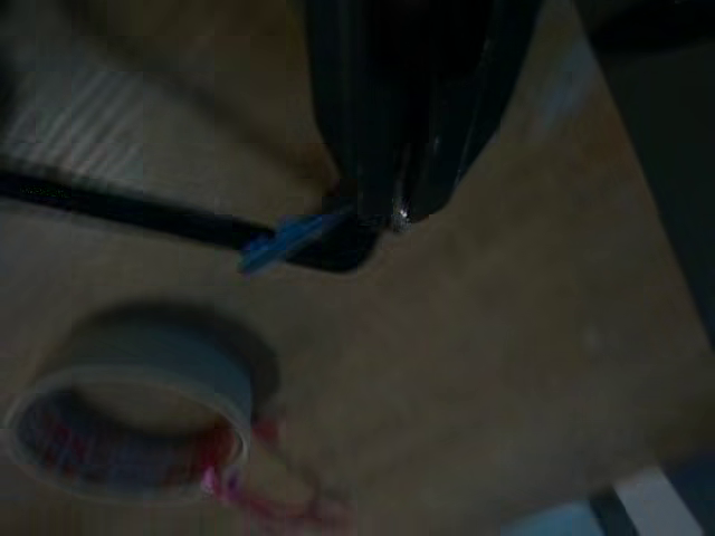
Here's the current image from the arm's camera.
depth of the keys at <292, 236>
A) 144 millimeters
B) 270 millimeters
A)
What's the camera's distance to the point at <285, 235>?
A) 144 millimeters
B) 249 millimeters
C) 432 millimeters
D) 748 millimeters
A)
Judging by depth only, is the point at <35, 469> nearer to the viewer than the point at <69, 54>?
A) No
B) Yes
A)
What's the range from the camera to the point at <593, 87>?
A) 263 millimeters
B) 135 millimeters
B)
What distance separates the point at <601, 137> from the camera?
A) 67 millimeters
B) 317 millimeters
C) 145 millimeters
C)
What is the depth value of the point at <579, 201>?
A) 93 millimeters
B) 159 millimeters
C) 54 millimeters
B)
